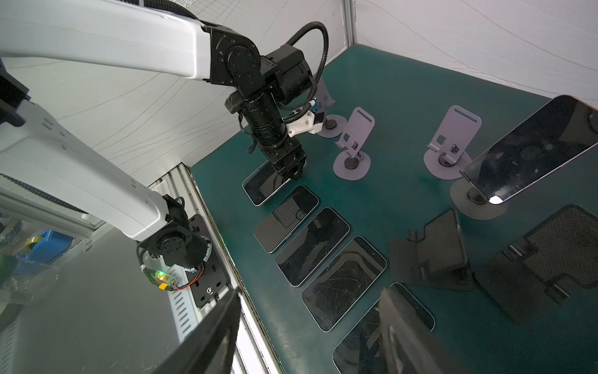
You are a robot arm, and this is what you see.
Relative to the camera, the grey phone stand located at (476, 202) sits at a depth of 0.37 metres.
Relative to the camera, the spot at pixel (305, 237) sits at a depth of 0.42 metres.
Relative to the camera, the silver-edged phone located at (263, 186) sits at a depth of 0.52 metres.
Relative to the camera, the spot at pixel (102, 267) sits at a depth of 0.51 metres.
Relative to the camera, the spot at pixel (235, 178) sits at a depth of 0.56 metres.
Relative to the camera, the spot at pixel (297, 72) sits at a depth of 0.33 metres.
